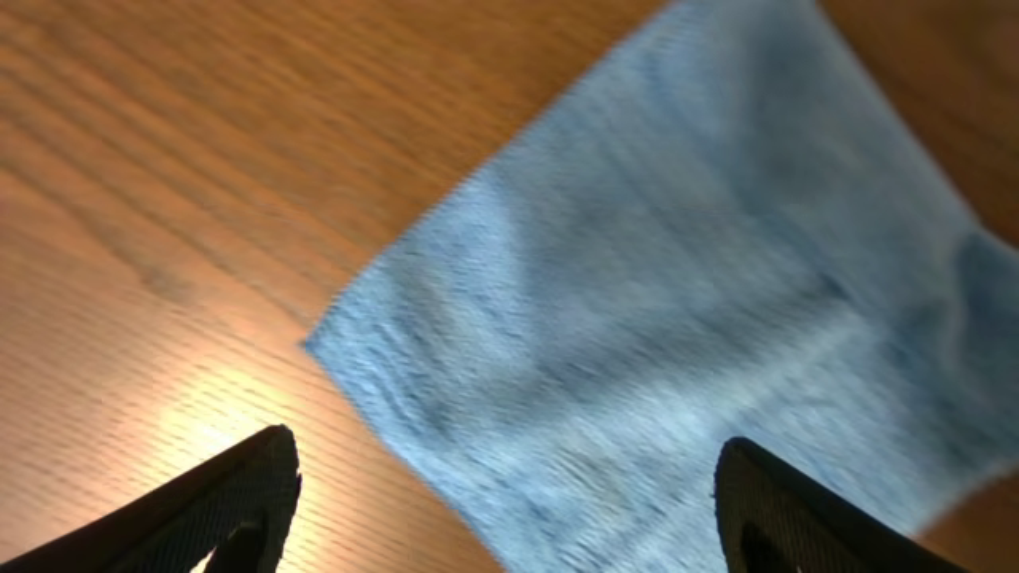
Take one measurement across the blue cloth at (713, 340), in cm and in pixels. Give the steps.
Actual span ~ 24.7 cm
Opposite edges: (478, 533), (931, 163)
Apparent span = sqrt((931 - 478)**2 + (533 - 163)**2) = 585 px
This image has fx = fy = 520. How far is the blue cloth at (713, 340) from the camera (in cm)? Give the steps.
Depth = focal length * actual span / apparent span = 520 * 24.7 / 585 = 22.0 cm
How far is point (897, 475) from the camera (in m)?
0.222
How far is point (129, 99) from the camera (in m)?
0.194
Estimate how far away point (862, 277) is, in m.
0.217
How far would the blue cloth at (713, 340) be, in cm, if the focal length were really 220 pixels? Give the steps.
Depth = focal length * actual span / apparent span = 220 * 24.7 / 585 = 9.3 cm
